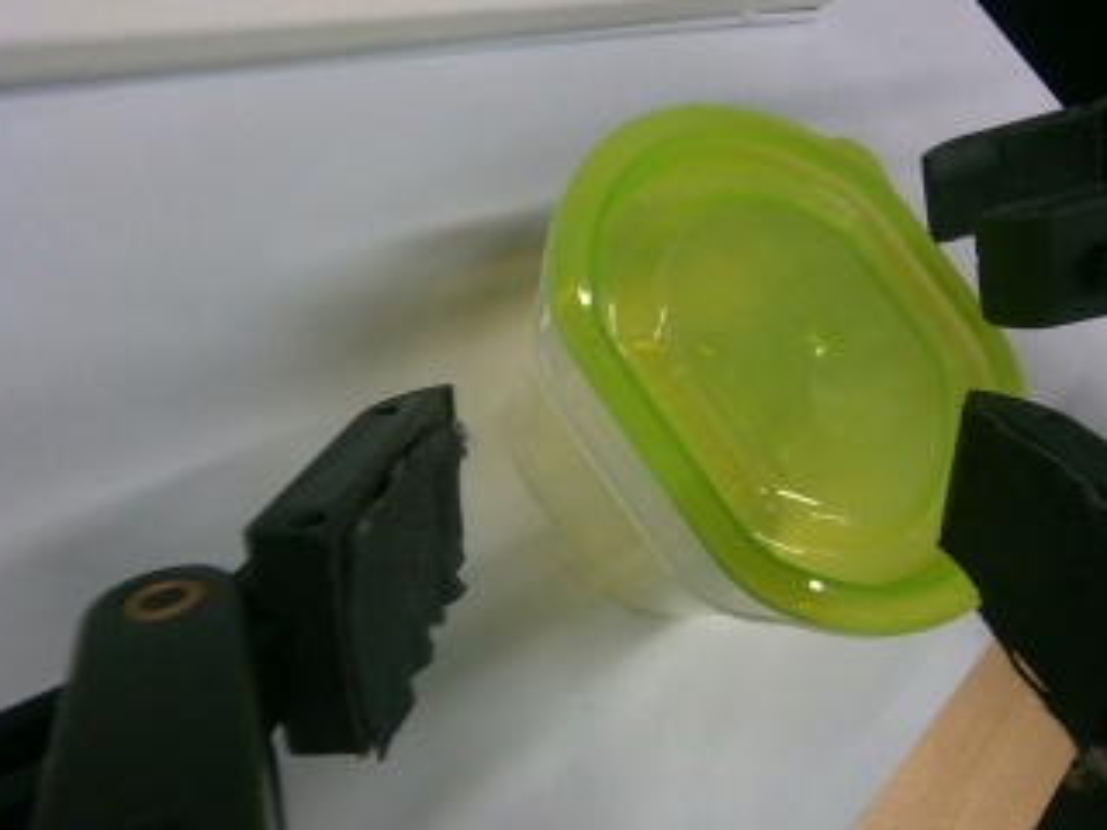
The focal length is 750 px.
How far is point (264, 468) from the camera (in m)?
0.14
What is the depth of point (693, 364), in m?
0.13
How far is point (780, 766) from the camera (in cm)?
16.3
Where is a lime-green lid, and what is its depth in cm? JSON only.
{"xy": [780, 340], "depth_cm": 14.0}
